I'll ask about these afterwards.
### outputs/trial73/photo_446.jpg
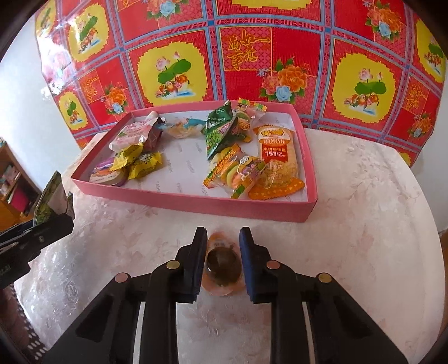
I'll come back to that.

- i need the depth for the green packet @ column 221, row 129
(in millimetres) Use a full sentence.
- From where the picture was taken, the green packet @ column 221, row 129 is about 178 mm away.
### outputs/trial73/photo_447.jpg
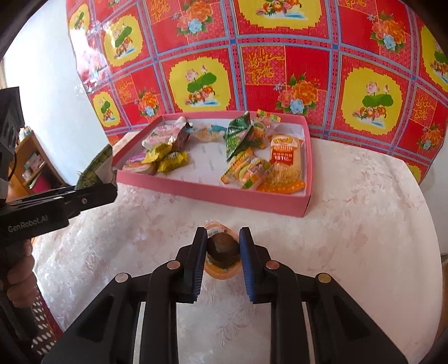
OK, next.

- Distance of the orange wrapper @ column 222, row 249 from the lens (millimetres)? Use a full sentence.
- In this image, the depth of the orange wrapper @ column 222, row 249 is roughly 109 mm.
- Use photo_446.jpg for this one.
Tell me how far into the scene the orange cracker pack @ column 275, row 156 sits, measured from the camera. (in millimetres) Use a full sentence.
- By my estimate, the orange cracker pack @ column 275, row 156 is 154 mm from the camera.
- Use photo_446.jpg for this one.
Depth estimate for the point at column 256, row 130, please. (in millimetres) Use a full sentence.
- Looking through the camera, the point at column 256, row 130 is about 197 mm away.
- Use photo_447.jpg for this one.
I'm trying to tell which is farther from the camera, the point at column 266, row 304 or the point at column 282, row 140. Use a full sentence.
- Between the point at column 266, row 304 and the point at column 282, row 140, the one lying at greater depth is the point at column 282, row 140.
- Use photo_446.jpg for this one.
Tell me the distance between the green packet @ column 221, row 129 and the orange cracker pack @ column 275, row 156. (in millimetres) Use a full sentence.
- The segment joining the green packet @ column 221, row 129 and the orange cracker pack @ column 275, row 156 has a length of 66 mm.
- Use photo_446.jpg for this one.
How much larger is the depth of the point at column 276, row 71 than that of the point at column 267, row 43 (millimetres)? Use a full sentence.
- Along the optical axis, the point at column 276, row 71 lies beyond the point at column 267, row 43 by 28 mm.
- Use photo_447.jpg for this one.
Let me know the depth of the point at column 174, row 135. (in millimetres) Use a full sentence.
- The depth of the point at column 174, row 135 is 235 mm.
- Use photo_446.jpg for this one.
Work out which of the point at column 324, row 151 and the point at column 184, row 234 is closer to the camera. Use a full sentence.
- Of the point at column 324, row 151 and the point at column 184, row 234, nearest the camera position is the point at column 184, row 234.
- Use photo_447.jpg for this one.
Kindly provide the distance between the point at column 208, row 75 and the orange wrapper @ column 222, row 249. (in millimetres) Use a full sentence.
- The point at column 208, row 75 and the orange wrapper @ column 222, row 249 are 258 mm apart.
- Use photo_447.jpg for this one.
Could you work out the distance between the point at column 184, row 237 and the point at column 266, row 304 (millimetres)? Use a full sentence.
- Taking depth into account, the point at column 184, row 237 and the point at column 266, row 304 are 97 mm apart.
